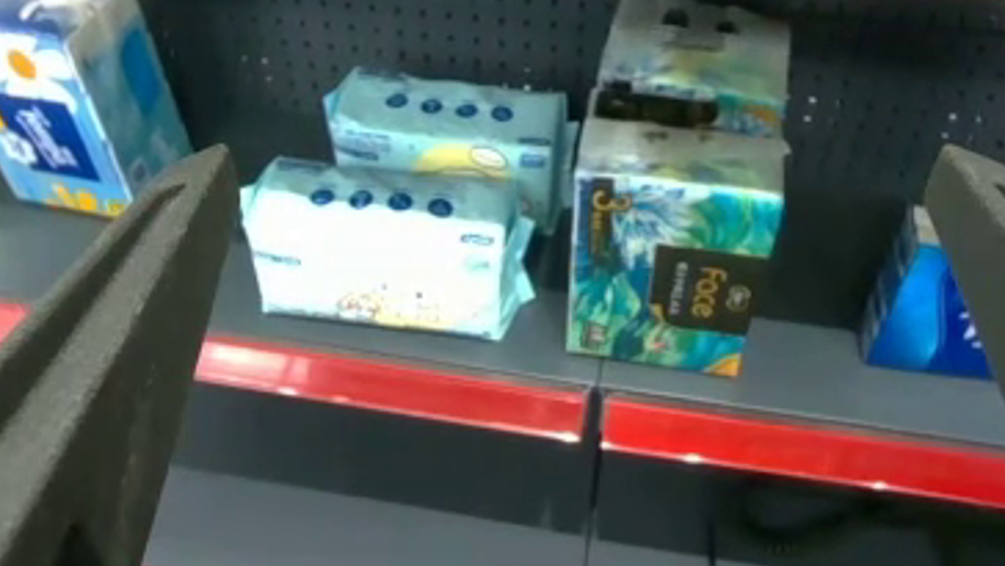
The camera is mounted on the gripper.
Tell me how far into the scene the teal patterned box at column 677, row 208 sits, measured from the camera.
Approximately 58.8 cm

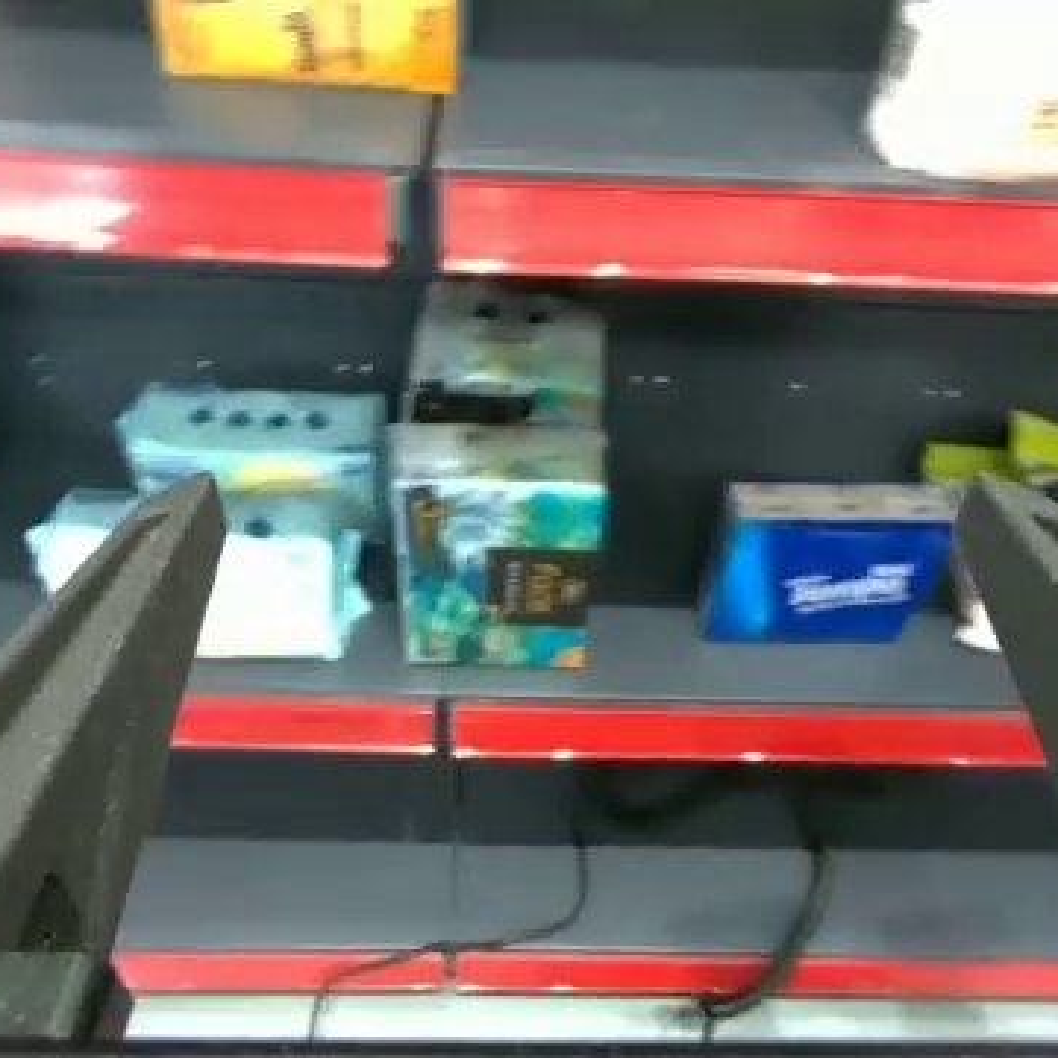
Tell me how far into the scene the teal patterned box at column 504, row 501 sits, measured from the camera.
Approximately 61.1 cm

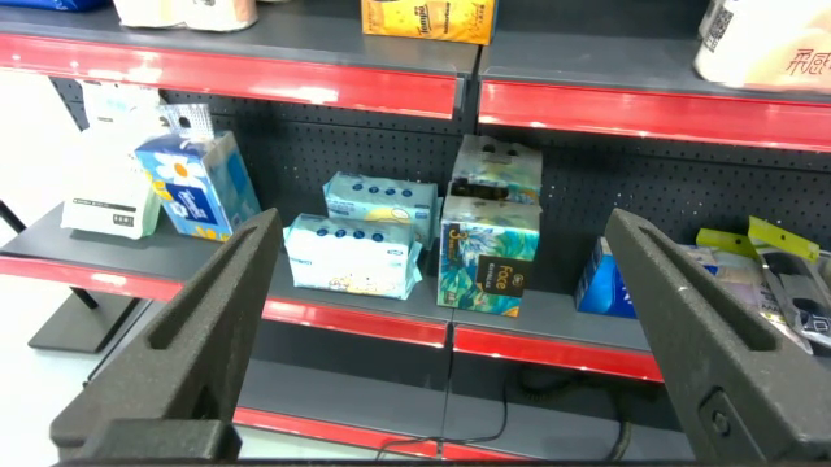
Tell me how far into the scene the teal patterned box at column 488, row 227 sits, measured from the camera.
Approximately 57.6 cm

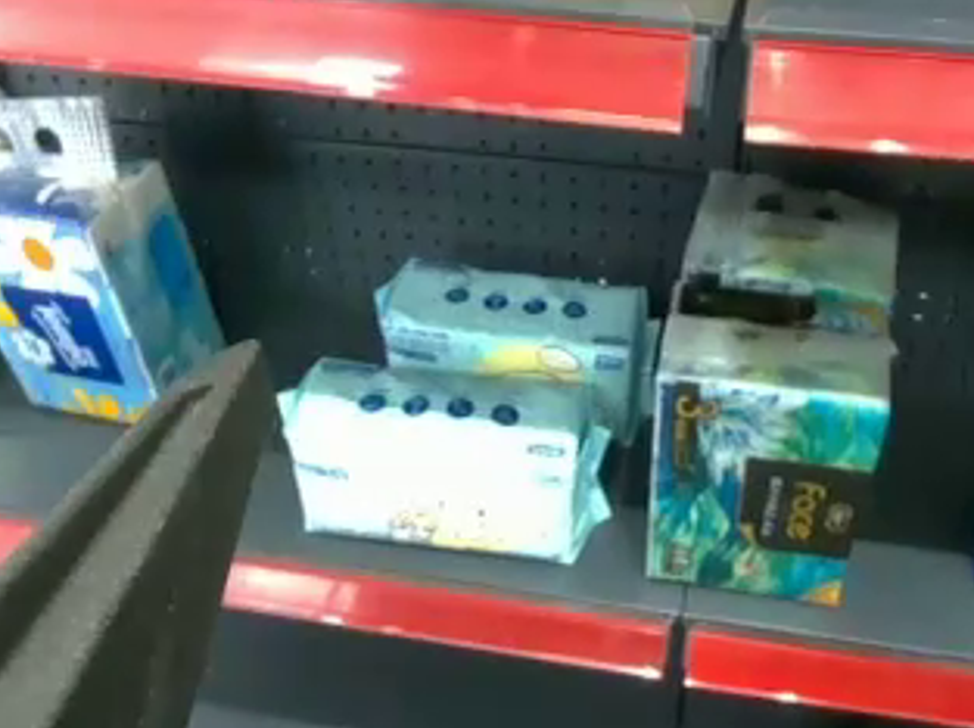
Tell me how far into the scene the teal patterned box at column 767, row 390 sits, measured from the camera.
Approximately 58.0 cm

